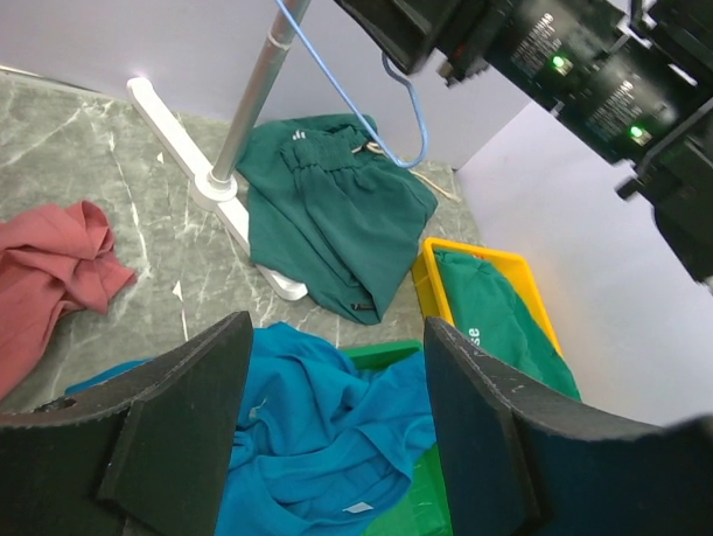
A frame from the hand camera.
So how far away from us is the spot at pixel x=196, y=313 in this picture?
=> The camera sees the spot at pixel x=196, y=313 at a depth of 527 millimetres.
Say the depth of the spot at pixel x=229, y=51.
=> From where the picture was taken, the spot at pixel x=229, y=51 is about 622 millimetres away.
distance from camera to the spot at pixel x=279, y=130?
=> The spot at pixel x=279, y=130 sits 716 millimetres from the camera.
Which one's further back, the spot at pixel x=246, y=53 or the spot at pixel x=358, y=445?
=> Of the spot at pixel x=246, y=53 and the spot at pixel x=358, y=445, the more remote from the camera is the spot at pixel x=246, y=53.
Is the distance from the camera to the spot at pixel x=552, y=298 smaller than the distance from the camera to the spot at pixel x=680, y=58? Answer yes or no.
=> no
